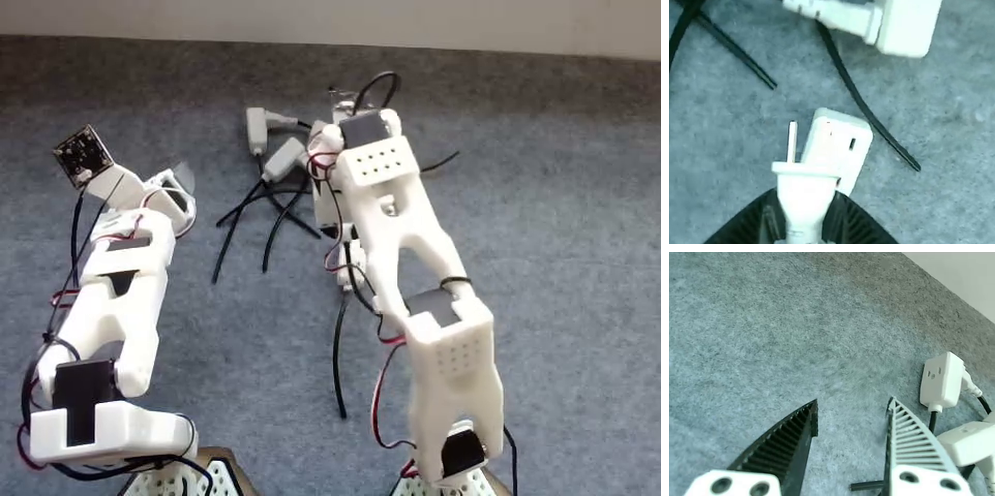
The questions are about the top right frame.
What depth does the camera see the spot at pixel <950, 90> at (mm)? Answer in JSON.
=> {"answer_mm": 161}
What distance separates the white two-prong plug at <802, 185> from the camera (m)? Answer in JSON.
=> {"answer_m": 0.118}
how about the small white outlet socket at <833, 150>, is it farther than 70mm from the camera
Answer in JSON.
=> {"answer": true}
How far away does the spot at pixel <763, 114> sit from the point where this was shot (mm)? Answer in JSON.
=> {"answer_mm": 166}
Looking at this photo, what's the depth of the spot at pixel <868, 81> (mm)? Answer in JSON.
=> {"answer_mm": 160}
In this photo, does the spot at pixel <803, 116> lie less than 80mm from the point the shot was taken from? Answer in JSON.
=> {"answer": false}
